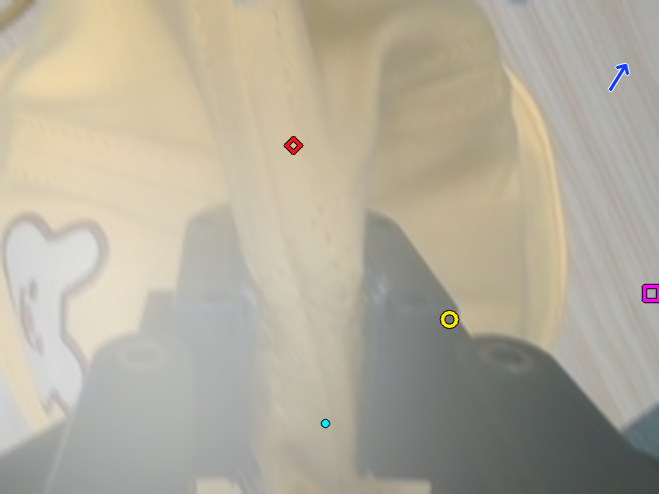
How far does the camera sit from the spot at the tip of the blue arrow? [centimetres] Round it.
About 37 centimeters.

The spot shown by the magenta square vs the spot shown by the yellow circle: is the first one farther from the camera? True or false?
True

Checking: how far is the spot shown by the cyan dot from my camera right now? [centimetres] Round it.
It's 9 centimeters away.

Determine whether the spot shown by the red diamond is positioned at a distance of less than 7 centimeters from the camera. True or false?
False

